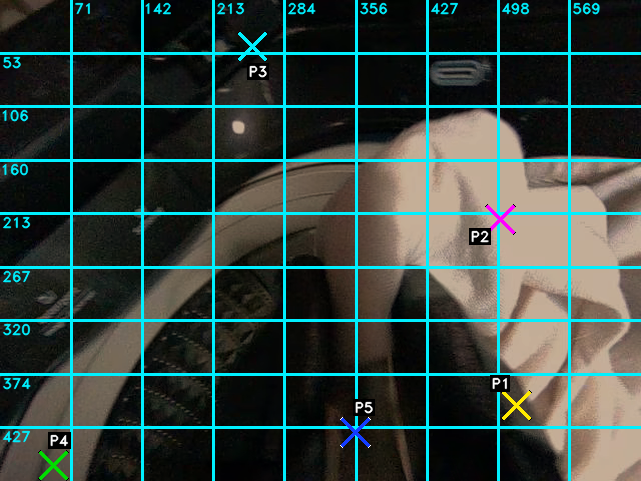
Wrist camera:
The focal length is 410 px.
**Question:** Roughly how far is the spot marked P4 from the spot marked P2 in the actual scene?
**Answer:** The direct distance between the spot marked P4 and the spot marked P2 works out to 18.4 inches.

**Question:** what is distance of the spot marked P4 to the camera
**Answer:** The estimated depth of the spot marked P4 from the camera is 15.1 inches.

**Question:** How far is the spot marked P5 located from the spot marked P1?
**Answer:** As the crow flies, the spot marked P5 to the spot marked P1 is 1.2 inches.

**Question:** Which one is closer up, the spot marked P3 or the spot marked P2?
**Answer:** Of the two, the spot marked P3 and the spot marked P2, the one nearest the camera is the spot marked P2.

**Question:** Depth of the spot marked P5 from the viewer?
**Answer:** In this image, the depth of the spot marked P5 is roughly 3.0 inches.

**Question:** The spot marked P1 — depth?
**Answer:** Seen from the camera, the spot marked P1 lies at a depth of 2.4 inches.

